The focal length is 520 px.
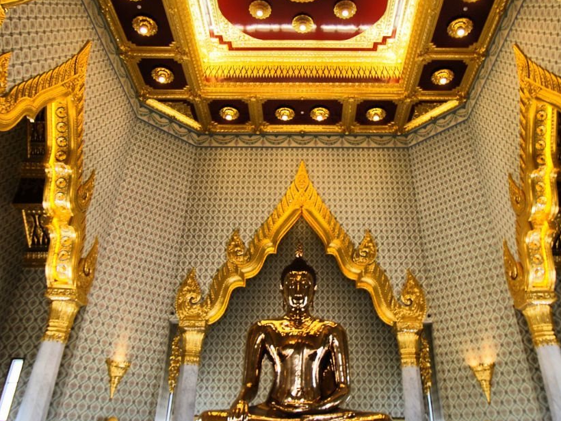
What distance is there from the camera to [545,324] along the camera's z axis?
7.40 meters

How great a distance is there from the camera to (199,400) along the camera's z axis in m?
9.85

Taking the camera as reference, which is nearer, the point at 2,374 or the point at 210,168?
the point at 2,374

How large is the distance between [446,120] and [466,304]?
3603mm

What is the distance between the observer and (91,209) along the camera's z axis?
27.5 feet

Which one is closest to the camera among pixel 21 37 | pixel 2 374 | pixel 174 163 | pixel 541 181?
pixel 21 37

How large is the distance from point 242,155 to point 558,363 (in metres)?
6.72

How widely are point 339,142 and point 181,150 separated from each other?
3278mm

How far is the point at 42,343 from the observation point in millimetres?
7751

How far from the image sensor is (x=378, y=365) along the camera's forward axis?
10.1m

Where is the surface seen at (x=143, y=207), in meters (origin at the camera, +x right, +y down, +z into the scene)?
(-2.54, -0.08, 9.63)

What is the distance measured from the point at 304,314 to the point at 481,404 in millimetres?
3074

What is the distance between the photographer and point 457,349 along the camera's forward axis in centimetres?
870

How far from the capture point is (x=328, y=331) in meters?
7.90

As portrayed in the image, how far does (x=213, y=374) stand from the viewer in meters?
10.0

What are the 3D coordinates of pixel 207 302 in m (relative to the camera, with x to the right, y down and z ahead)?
(-1.30, 1.64, 9.35)

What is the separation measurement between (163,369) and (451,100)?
7196 millimetres

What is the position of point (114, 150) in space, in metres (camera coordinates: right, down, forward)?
(-2.89, -1.05, 9.04)

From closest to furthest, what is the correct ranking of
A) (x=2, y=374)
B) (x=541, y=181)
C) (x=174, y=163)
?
(x=541, y=181)
(x=2, y=374)
(x=174, y=163)

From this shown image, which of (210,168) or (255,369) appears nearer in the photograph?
(255,369)

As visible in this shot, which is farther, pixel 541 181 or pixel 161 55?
pixel 161 55

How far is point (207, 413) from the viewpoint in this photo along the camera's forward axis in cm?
670

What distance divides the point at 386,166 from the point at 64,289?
21.0ft
